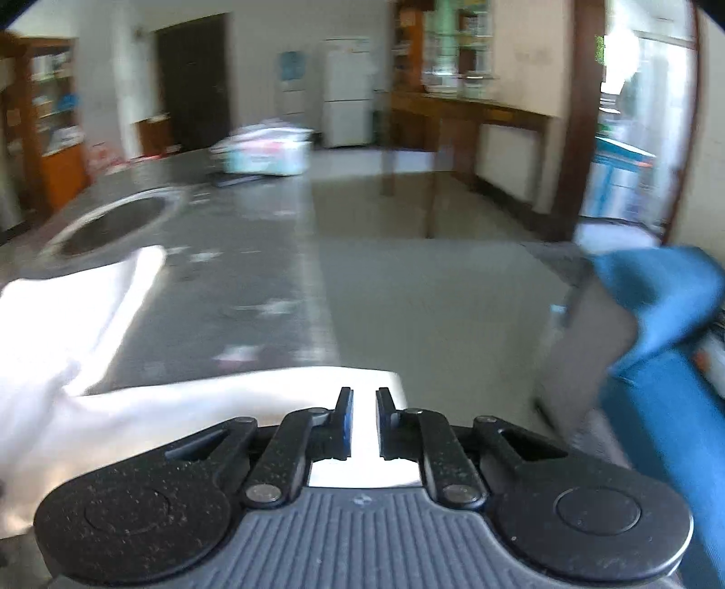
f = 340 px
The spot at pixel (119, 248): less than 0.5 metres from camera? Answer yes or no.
yes
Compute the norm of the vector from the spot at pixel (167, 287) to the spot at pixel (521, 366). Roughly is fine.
1.1 metres
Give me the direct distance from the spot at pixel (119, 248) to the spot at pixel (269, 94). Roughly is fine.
4.3 metres
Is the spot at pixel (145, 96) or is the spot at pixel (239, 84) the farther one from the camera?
the spot at pixel (239, 84)
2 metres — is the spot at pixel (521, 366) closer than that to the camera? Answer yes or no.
yes
